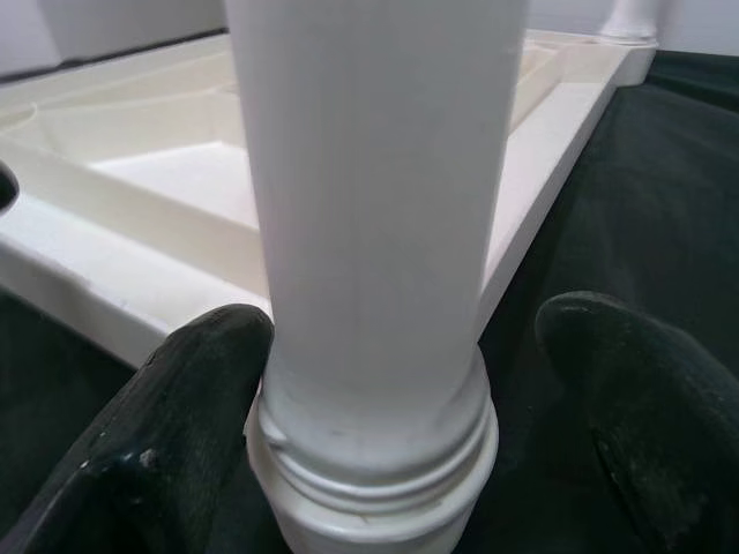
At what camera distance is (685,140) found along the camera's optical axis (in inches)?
12.41

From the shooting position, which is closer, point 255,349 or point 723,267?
point 255,349

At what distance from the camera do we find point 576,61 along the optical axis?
37.2 cm

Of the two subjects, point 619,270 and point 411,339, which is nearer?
point 411,339

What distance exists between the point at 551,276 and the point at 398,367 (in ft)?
0.44

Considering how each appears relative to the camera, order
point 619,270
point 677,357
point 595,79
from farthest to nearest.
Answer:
point 595,79, point 619,270, point 677,357

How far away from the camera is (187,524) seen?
0.06m

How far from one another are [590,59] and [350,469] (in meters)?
0.41

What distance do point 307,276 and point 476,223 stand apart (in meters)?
0.02

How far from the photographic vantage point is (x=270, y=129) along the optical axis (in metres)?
0.06

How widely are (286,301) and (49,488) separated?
0.121 feet

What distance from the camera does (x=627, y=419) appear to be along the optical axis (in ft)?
0.23

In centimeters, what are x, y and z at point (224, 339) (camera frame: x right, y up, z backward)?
(-2.3, -1.1, -7.4)

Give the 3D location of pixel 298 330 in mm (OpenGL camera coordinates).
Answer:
(-11, -9, -72)

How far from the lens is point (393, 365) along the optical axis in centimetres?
6.9

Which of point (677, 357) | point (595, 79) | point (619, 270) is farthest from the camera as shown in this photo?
point (595, 79)

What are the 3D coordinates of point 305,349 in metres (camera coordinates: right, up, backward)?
(-0.010, -0.012, -0.073)

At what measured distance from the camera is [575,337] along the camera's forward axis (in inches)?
3.29

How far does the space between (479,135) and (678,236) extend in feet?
0.65

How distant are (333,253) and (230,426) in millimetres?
33

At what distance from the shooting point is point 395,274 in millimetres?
61

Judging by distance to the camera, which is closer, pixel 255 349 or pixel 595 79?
pixel 255 349

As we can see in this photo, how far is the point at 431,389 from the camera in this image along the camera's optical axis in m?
0.07
